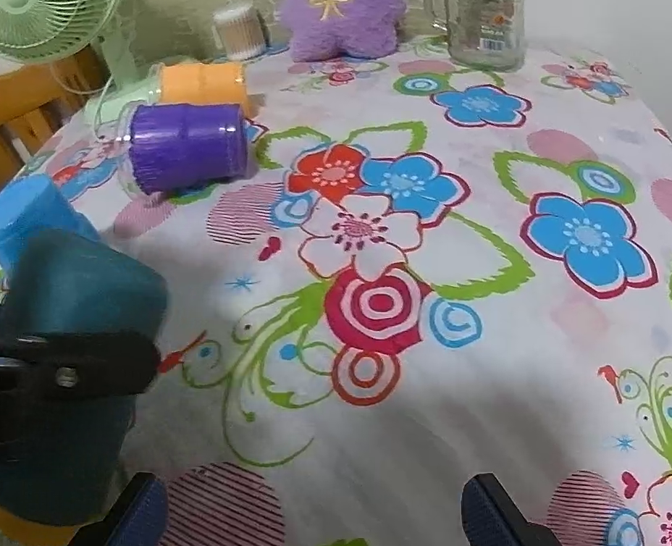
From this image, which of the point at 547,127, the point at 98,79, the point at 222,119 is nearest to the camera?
the point at 222,119

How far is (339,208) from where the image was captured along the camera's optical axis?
0.259 m

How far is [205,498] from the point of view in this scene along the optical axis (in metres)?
0.150

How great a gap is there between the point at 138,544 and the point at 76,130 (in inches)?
22.55

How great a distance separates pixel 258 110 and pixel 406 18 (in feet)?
0.827

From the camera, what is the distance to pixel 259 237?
0.253 meters

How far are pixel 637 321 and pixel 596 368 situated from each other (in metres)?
0.040

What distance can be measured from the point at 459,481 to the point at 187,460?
10.8cm

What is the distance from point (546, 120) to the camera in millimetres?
317

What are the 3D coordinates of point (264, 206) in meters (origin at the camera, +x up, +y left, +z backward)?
(0.043, 0.044, -0.275)

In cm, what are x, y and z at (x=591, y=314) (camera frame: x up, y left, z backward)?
(-1.4, -11.9, -18.4)

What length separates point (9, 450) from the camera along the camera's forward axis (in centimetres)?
6.9

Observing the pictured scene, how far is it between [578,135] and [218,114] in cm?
26.0

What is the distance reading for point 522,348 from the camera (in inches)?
6.94

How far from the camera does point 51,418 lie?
10.9cm

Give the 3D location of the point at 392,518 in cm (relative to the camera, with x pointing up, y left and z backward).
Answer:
(-8.3, -2.1, -13.6)

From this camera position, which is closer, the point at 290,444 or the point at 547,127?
the point at 290,444

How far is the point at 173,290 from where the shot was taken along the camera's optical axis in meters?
0.235

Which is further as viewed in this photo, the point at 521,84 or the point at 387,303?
the point at 521,84

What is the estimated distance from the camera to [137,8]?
0.524 meters

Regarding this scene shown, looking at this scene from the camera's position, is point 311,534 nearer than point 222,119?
Yes

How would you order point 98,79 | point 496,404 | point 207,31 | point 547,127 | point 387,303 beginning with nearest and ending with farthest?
1. point 496,404
2. point 387,303
3. point 547,127
4. point 207,31
5. point 98,79

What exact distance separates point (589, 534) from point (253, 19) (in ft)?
1.978
